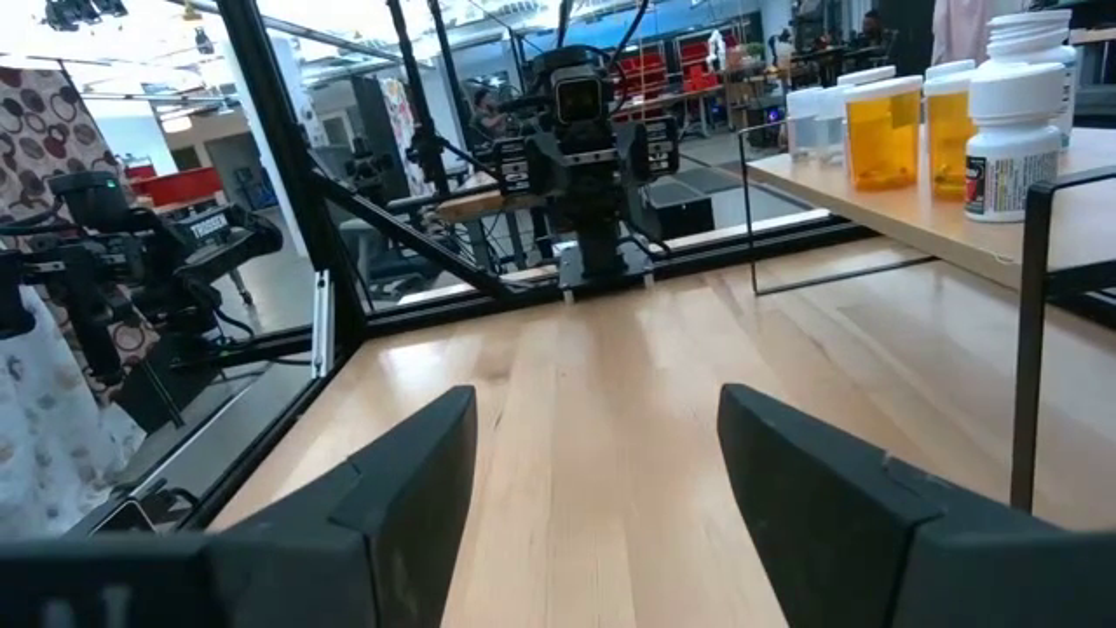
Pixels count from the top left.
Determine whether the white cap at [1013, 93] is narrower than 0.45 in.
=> Nope
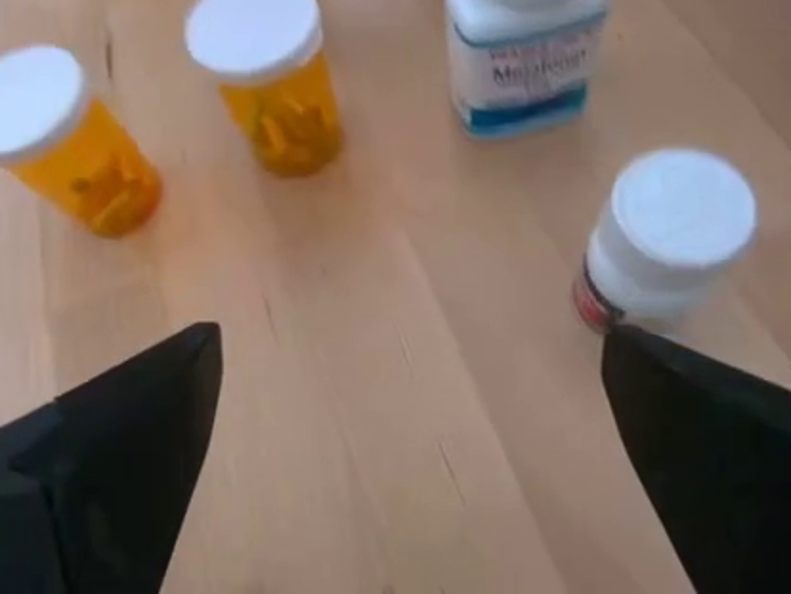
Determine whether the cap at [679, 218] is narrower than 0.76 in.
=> Nope
